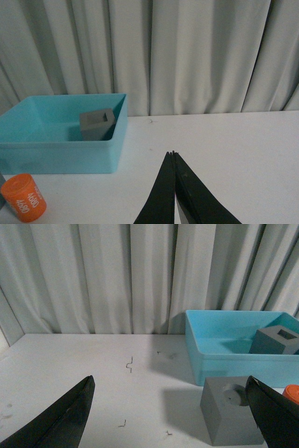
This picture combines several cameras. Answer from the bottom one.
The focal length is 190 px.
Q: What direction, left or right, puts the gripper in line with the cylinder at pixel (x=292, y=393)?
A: Right
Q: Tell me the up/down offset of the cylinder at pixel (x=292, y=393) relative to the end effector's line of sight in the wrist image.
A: Down by 17.5 cm
